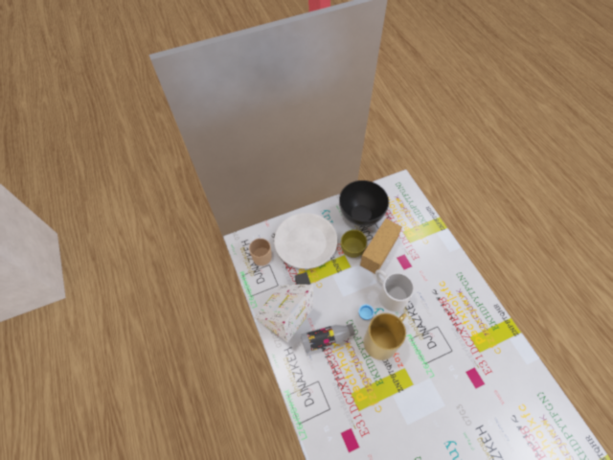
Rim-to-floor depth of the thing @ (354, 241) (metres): 0.038
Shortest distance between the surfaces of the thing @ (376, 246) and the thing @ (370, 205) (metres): 0.009
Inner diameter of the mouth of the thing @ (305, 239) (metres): 0.176
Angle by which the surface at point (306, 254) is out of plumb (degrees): 90
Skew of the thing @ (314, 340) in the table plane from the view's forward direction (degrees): 76
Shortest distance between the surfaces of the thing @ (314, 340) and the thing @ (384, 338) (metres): 0.024
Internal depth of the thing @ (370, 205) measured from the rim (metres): 0.072
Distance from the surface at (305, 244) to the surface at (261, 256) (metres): 0.131
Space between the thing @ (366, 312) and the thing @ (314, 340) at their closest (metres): 0.034
